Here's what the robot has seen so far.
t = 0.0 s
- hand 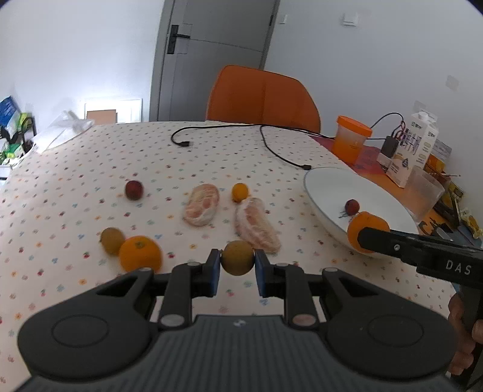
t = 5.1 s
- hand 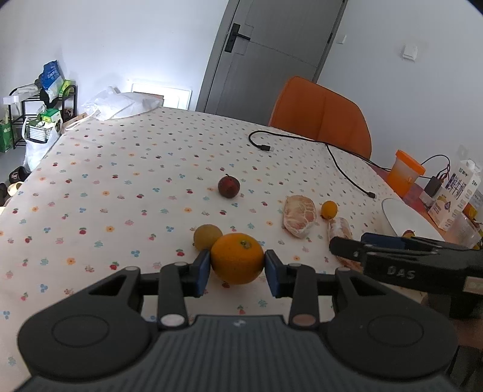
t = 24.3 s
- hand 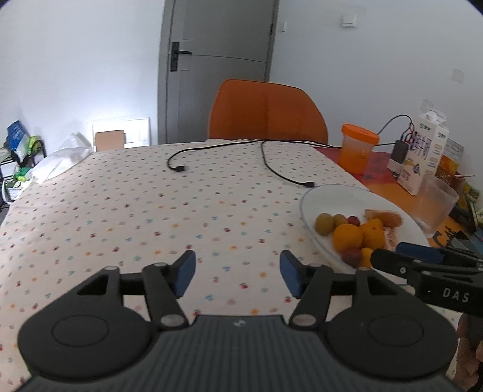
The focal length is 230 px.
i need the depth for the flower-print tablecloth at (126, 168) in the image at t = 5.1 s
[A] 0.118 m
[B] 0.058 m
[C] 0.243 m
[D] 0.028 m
[C]
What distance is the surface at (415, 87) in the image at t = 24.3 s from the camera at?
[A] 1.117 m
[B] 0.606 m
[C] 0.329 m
[B]
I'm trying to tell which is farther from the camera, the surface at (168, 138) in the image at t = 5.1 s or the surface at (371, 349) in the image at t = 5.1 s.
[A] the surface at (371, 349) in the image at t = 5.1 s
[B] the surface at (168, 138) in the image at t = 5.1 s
[B]
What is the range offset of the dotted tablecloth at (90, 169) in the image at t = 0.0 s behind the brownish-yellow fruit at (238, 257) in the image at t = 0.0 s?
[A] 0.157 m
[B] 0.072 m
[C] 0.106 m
[A]
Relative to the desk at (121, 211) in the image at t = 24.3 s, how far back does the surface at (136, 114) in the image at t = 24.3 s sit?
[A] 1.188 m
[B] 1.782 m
[A]
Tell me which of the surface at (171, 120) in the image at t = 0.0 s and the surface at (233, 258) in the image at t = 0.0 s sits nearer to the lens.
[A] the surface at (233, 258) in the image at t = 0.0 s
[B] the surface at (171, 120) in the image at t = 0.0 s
[A]
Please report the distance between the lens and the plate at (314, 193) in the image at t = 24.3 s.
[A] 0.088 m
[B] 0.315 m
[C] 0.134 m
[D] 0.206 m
[B]
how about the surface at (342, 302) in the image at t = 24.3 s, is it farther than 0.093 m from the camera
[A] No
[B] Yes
[B]
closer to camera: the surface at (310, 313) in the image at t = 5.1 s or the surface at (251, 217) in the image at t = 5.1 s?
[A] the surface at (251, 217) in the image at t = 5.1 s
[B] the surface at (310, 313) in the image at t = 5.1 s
[B]
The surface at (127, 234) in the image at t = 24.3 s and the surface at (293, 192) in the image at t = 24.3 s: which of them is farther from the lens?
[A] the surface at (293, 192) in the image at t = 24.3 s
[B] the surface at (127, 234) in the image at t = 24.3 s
[A]
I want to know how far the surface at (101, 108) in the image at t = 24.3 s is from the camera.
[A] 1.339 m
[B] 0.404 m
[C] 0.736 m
[A]
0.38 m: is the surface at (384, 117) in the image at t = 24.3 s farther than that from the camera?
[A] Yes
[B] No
[A]
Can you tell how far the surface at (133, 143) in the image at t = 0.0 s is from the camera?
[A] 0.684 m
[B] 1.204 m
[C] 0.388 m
[C]
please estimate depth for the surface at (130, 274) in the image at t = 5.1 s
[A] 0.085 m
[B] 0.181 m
[A]
